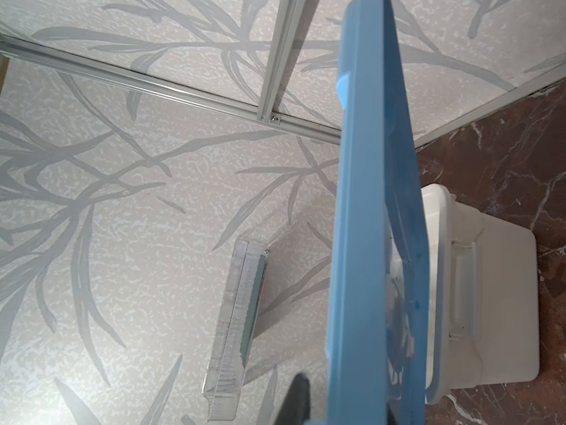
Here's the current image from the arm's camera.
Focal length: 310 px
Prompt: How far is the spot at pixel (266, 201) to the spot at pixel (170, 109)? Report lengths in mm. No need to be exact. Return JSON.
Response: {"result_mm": 311}

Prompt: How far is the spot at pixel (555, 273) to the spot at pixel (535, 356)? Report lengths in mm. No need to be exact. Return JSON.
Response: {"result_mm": 102}

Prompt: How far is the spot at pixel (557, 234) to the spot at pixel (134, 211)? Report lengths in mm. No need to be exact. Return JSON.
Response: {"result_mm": 821}

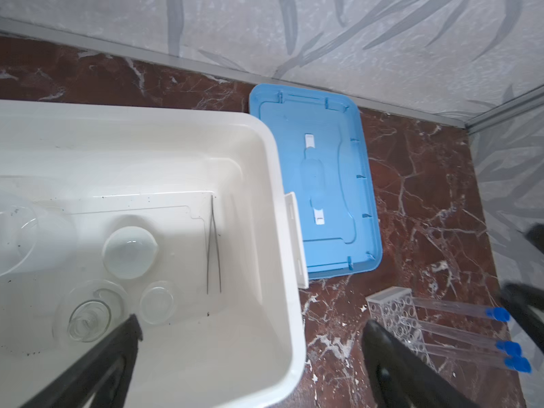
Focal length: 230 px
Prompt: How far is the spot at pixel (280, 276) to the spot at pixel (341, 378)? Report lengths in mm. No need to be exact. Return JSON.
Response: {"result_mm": 305}

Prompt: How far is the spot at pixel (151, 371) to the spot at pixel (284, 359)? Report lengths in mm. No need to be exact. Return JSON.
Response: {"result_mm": 135}

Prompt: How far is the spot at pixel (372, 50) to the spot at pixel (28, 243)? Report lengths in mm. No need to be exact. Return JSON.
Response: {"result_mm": 617}

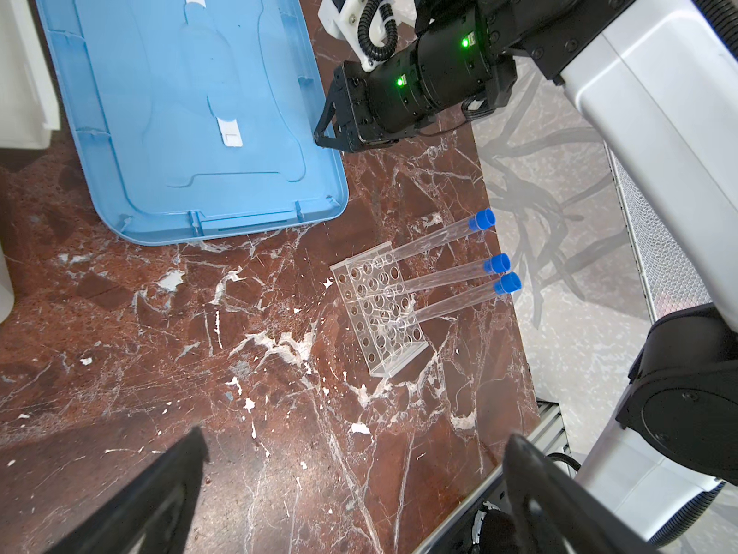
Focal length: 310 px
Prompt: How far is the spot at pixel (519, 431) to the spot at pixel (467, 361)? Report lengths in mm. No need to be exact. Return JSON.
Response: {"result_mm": 174}

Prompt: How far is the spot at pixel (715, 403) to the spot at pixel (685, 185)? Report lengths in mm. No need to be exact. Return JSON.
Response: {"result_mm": 119}

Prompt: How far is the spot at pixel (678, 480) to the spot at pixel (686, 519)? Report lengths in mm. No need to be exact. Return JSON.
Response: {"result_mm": 42}

